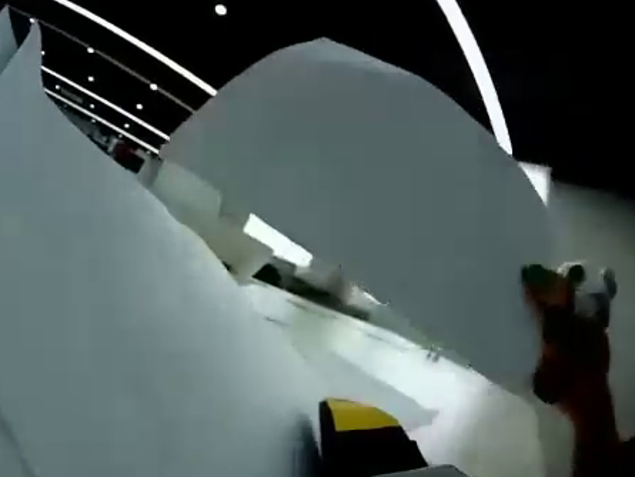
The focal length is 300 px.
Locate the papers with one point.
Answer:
(102, 387)

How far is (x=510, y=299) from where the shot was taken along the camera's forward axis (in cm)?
15.1

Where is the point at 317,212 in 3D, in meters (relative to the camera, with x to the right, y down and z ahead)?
(0.000, -0.013, 0.149)

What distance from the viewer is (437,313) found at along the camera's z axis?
5.68 inches

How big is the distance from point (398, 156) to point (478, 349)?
0.117 m

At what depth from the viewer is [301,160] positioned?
15.5 centimetres

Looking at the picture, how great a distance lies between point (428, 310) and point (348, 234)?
57 mm

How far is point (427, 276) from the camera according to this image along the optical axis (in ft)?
0.486

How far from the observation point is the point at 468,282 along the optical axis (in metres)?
0.150

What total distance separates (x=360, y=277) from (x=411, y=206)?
48mm

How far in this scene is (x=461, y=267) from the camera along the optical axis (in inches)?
5.98

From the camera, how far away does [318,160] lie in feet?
0.511

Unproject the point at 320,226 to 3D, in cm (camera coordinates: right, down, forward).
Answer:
(0.1, -0.6, 14.8)

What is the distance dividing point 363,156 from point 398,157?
21mm

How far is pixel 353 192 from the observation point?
0.153 m
